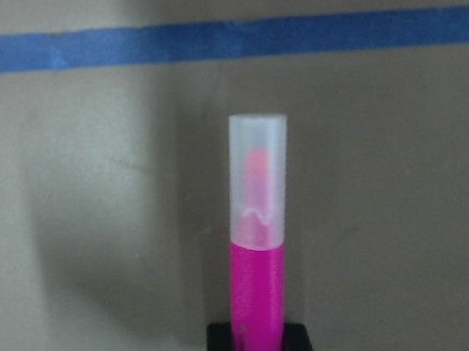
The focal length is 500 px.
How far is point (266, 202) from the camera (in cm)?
13.7
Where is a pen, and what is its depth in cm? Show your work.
Position in the image: (255, 136)
Opposite edges: (231, 273), (282, 273)
Apparent span = 282 - 231 = 51 px
Real span ~ 1.5 cm
Depth = focal length * real span / apparent span = 500 * 1.5 / 51 = 14.7 cm
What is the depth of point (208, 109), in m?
0.141
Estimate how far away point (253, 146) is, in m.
0.135
